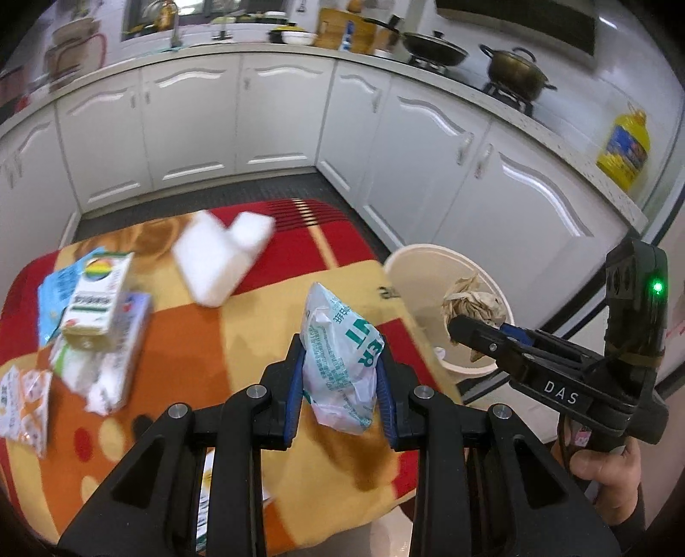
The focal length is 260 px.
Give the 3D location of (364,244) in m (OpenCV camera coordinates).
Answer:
(0.034, -0.047, 0.343)

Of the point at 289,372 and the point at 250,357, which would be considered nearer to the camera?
the point at 289,372

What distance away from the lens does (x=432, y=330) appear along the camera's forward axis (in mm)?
612

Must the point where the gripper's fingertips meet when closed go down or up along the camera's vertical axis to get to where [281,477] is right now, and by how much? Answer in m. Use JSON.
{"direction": "down", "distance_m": 0.112}

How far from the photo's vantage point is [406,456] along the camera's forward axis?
17.8 centimetres

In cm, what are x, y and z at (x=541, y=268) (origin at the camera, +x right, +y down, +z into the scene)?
(50.8, -2.9, 51.9)

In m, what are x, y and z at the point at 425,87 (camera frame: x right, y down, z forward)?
(0.278, -0.623, 0.650)

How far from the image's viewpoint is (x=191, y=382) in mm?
185

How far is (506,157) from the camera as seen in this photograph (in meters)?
0.522

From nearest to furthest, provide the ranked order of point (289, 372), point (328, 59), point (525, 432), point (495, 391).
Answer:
point (525, 432)
point (289, 372)
point (495, 391)
point (328, 59)

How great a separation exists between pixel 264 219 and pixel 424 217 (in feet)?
2.295

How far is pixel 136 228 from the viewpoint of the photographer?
0.281 m

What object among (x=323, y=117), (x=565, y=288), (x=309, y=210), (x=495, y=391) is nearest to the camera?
(x=309, y=210)

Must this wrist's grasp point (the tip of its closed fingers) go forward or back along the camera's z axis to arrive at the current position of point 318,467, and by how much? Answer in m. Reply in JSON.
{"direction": "forward", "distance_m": 0.033}

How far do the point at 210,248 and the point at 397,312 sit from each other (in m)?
0.202

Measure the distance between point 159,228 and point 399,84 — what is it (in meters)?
0.895

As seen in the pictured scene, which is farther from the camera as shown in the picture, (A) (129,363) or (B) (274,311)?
(B) (274,311)

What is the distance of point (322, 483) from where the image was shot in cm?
15.6

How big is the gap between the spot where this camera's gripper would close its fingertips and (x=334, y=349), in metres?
0.027

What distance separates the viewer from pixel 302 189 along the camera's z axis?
1.359 meters

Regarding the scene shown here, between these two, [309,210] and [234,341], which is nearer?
[234,341]

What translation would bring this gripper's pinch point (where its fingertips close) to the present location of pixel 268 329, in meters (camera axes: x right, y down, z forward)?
(-0.065, 0.011, 0.104)

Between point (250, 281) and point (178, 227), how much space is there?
14.1cm

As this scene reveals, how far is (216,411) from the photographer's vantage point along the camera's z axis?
0.068 m

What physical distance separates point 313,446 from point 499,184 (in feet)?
2.311

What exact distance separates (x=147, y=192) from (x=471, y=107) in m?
1.433

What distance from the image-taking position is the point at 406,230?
3.140 ft
